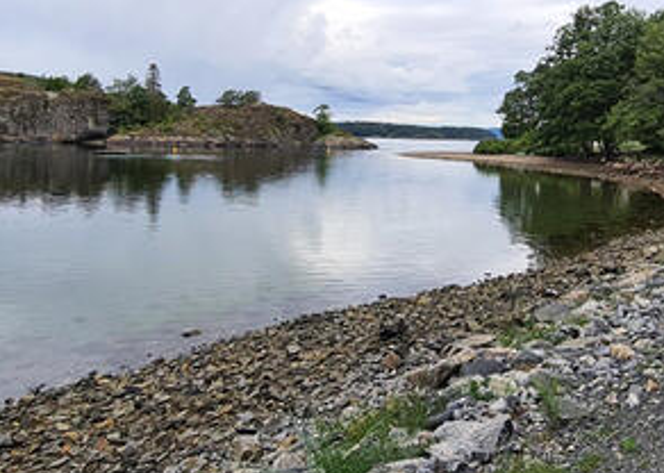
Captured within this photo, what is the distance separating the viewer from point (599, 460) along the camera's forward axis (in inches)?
178

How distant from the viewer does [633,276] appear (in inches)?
497

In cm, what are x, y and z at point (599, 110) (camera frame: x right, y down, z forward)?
(3057, -1440, 6252)

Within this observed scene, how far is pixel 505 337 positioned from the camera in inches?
358

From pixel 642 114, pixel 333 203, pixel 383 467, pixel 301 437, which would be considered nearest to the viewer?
pixel 383 467

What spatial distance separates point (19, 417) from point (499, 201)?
31.5 meters

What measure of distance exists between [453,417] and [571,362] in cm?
180

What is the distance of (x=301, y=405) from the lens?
29.3 feet

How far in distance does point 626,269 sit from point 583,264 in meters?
2.23

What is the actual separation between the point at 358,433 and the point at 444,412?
0.99 metres

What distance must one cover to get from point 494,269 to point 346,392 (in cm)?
1079

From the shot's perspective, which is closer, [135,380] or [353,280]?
[135,380]

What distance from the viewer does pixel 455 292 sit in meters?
15.3

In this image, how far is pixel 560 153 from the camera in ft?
248

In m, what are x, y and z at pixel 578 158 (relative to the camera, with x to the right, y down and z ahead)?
(31.94, -10.20, 71.80)

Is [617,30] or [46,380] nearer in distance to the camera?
[46,380]

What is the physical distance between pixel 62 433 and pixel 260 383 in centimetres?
277

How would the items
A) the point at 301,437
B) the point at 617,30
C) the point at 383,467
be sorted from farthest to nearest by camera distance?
the point at 617,30, the point at 301,437, the point at 383,467

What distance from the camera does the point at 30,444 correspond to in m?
8.85

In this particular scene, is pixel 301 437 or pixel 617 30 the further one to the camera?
pixel 617 30

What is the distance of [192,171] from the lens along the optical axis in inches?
2452

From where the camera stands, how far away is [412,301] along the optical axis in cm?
1475

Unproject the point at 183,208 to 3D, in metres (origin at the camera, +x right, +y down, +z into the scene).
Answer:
(-7.90, -1.84, 33.58)
